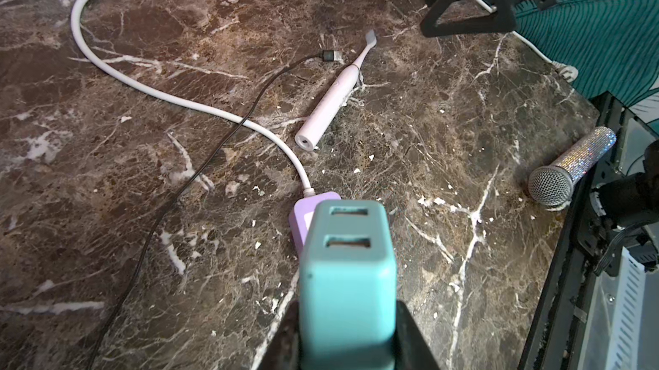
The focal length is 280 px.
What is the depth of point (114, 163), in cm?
26.1
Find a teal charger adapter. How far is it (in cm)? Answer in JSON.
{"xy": [347, 292], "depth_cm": 7.1}
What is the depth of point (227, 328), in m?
0.235
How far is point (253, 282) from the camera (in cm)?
25.5
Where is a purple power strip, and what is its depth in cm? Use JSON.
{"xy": [302, 212], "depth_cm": 26.3}
